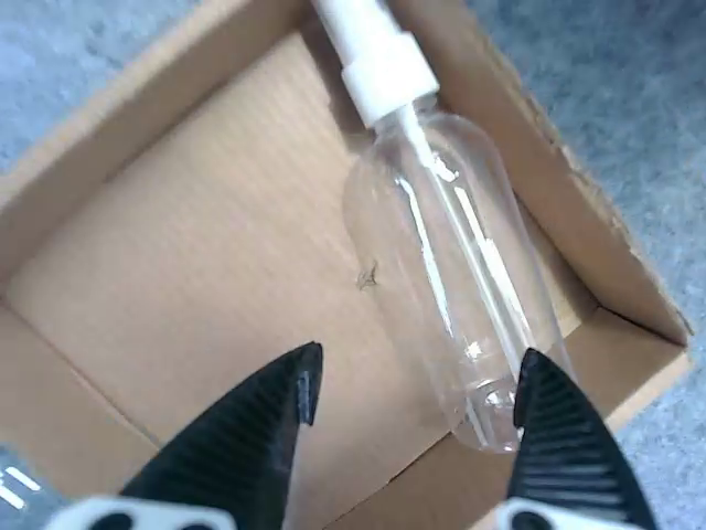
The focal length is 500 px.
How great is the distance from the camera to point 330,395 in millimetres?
173

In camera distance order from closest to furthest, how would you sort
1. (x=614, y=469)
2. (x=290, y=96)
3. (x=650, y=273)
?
(x=614, y=469), (x=650, y=273), (x=290, y=96)

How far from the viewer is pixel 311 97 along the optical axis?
157mm

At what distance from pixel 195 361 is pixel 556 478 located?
0.123 m

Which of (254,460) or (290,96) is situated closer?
(254,460)

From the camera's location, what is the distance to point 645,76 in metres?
0.168

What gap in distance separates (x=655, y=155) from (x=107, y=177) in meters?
0.180

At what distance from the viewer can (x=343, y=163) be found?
0.161 m

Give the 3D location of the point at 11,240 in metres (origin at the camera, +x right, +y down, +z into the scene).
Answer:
(-0.098, -0.007, 0.137)

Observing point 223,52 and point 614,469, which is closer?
point 614,469

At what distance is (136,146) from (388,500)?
146 millimetres

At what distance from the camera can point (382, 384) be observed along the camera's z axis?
0.569 ft

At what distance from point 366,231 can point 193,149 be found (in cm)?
6.0

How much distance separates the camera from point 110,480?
14.4 centimetres

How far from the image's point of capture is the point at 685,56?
168mm

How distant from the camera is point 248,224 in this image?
0.530 ft

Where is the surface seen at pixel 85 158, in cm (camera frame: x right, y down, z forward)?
(-7.3, -2.8, 12.9)

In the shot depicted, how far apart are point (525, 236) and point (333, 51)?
8.6cm

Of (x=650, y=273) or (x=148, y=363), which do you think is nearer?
(x=650, y=273)

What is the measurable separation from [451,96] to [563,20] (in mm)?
48

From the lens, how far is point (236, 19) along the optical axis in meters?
0.124

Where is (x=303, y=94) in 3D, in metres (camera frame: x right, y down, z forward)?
(-0.019, -0.054, 0.157)

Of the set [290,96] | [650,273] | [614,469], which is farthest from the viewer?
[290,96]
